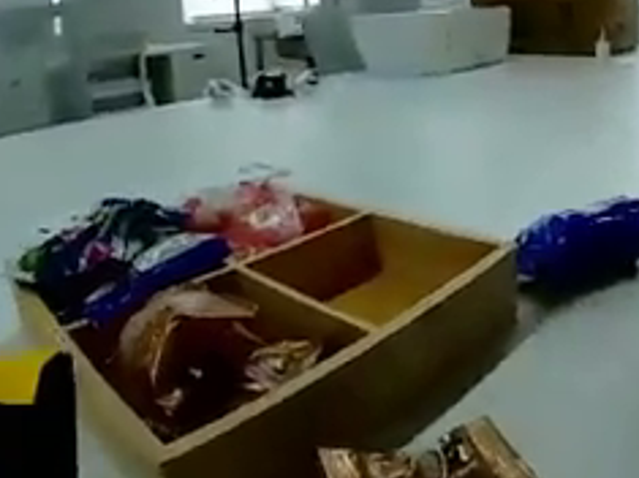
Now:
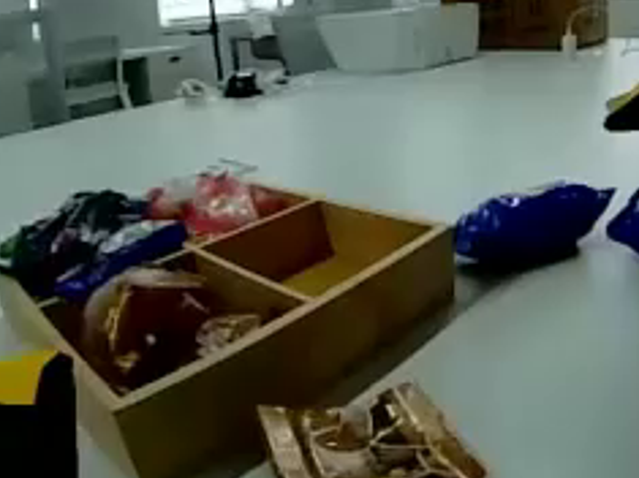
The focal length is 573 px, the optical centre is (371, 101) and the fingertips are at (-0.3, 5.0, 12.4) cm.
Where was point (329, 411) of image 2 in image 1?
[397, 453]
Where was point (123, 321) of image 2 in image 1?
[166, 355]
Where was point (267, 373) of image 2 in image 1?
[324, 408]
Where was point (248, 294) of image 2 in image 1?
[300, 319]
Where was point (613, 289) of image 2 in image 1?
out of view
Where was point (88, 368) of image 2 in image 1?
[120, 400]
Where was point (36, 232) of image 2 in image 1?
[62, 244]
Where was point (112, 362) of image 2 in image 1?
[154, 401]
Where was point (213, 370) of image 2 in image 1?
[270, 412]
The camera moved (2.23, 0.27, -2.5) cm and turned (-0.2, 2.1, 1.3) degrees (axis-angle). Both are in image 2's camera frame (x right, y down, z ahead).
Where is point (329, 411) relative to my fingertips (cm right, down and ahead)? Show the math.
Match in image 1: (397, 453)
Lens distortion: too large to triangulate
Depth ≈ 20.1 cm
Right of the camera ≈ -1.7 cm
Down from the camera ≈ 12.2 cm
Offset = (right, down, depth) - fingertips = (-1.7, 12.2, 20.1) - (-0.3, 5.0, 12.4) = (-1.4, 7.2, 7.7) cm
Would the fingertips close on that exact spot? no
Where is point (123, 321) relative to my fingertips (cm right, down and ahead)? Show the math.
Match in image 1: (166, 355)
Lens distortion: large, but it mostly cancels out here
Without the rotation = (166, 355) rotated by (0.2, -2.1, -1.3) degrees = (148, 361)
Shift in y = 361 - 321 = 40 px
Pixels from centre = 361 - 101 = 260 px
Depth = (focal length · move down - pixels from centre · move ahead) / shift = (573 · 0.27 - 260 · (-2.5)) / 40 = (154.71 - (-650)) / 40 = 804.71 / 40 = 20.1 cm
Right of the camera ≈ -9.9 cm
Down from the camera ≈ 8.8 cm
Offset = (right, down, depth) - fingertips = (-9.9, 8.8, 20.1) - (-0.3, 5.0, 12.4) = (-9.6, 3.8, 7.7) cm
Would the fingertips close on that exact spot? no
